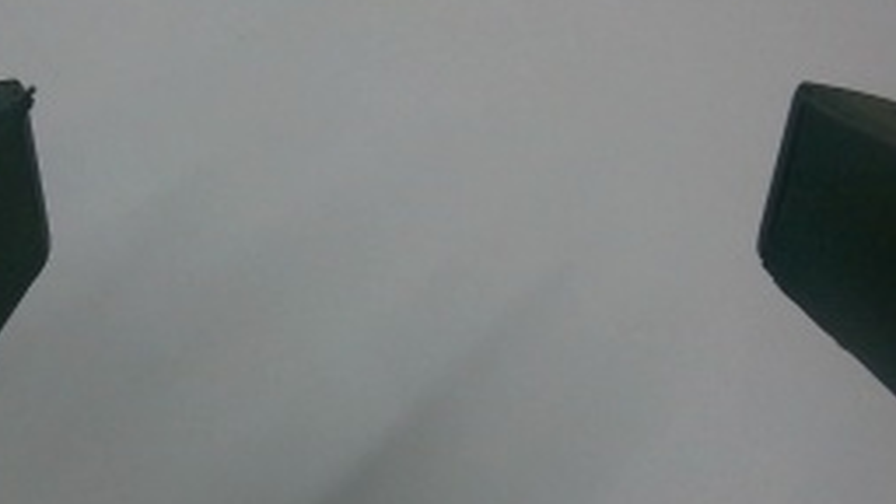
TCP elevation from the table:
87 mm
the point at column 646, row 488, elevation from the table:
0 mm
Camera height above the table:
165 mm
